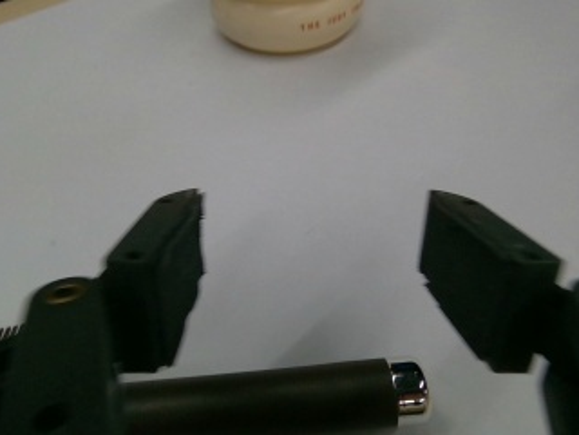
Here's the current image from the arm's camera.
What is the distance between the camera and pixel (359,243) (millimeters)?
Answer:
166
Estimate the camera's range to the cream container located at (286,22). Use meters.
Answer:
0.230
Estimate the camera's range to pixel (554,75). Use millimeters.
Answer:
237
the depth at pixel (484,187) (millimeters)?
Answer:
183
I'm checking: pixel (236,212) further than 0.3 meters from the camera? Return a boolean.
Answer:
False
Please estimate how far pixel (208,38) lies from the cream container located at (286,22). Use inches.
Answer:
2.8
